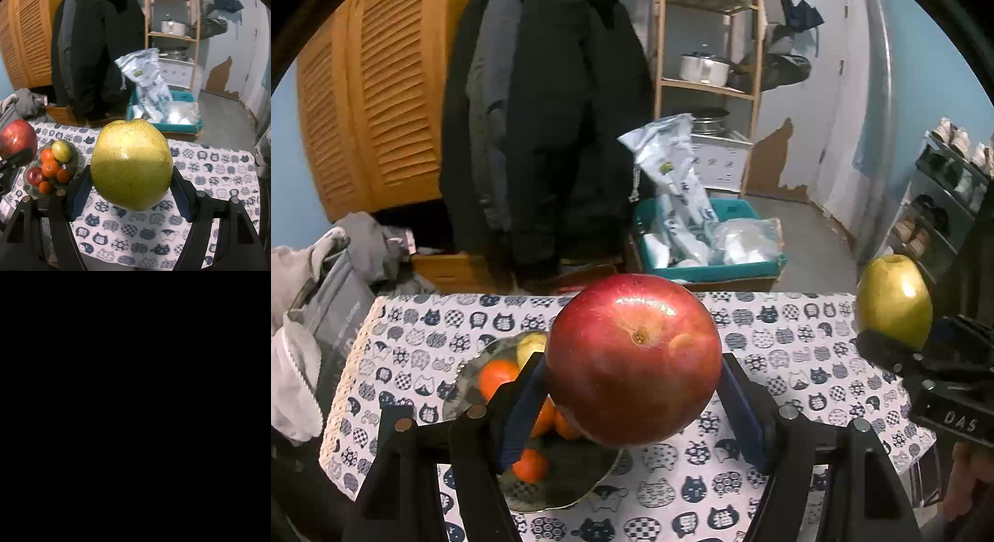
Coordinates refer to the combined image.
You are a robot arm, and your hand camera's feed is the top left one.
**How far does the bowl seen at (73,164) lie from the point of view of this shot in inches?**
About 15.7 inches

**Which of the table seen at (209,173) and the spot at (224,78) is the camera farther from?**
The spot at (224,78)

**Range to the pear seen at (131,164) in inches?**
About 3.1 inches

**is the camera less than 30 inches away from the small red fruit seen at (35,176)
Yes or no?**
Yes

